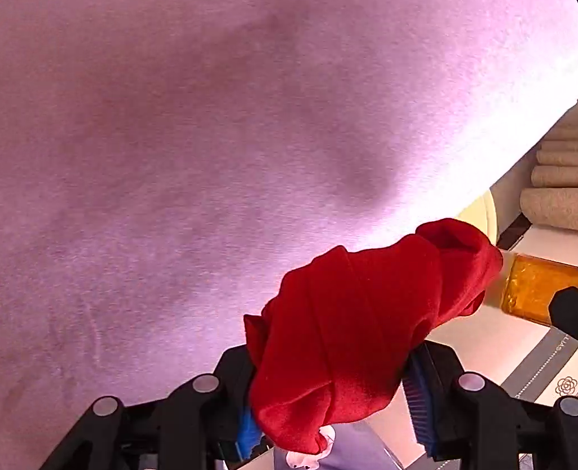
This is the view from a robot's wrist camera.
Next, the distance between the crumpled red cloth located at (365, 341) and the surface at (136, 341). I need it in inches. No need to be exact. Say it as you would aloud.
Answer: Five inches
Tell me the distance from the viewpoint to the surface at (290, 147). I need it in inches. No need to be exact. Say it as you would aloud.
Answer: Seven inches
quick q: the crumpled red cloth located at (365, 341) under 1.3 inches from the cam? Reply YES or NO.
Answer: NO
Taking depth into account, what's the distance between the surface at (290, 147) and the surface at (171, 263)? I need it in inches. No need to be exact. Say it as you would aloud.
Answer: Three inches
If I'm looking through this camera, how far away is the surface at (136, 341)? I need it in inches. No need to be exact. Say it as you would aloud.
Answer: Seven inches
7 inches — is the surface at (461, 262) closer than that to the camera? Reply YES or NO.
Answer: YES
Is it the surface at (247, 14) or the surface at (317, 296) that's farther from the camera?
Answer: The surface at (247, 14)
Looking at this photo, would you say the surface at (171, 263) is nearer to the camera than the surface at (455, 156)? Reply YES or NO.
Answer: YES
